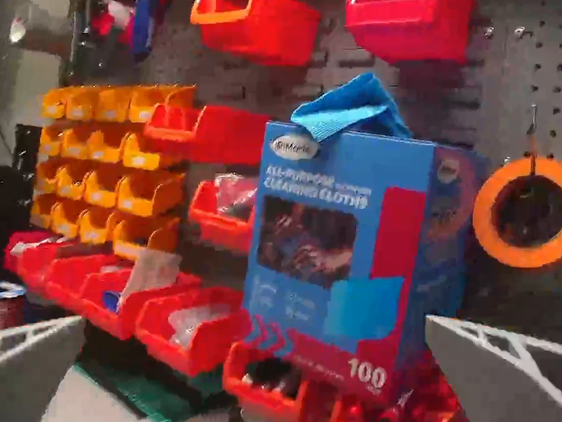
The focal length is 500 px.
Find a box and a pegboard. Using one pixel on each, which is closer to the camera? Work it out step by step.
Box: pixel (364, 215), depth ≈ 45.1 cm
Pegboard: pixel (558, 43), depth ≈ 53.1 cm
Depths: 45.1 < 53.1
Closer: box
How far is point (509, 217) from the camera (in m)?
0.528
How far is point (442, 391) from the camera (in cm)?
44.1
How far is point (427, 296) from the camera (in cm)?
45.8
